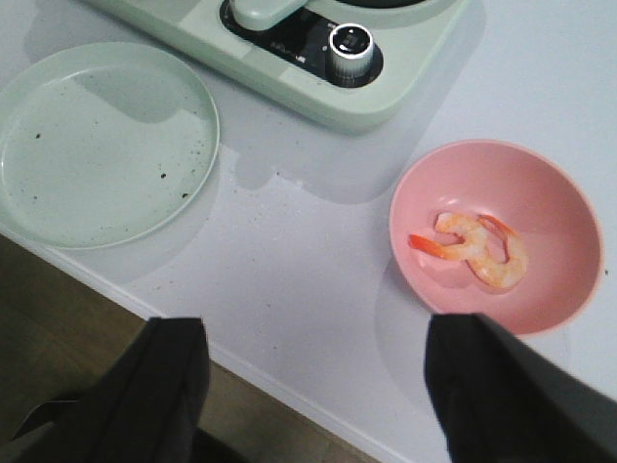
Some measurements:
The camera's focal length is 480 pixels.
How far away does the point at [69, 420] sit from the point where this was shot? About 7.8 centimetres.
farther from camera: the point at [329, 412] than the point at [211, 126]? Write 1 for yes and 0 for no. 0
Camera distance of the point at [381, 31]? The depth is 36.8 centimetres.
